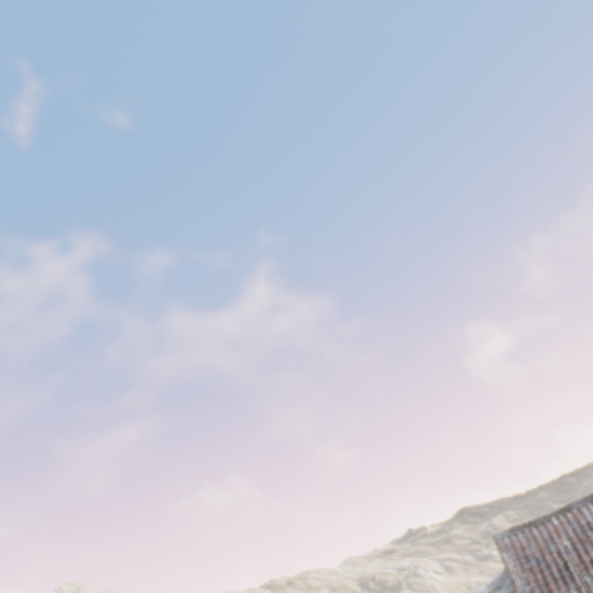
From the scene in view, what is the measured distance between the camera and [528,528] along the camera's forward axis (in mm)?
14840

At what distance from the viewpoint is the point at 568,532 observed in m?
14.0

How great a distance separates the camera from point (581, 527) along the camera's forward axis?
14.0 metres

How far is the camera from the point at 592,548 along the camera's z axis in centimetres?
1327
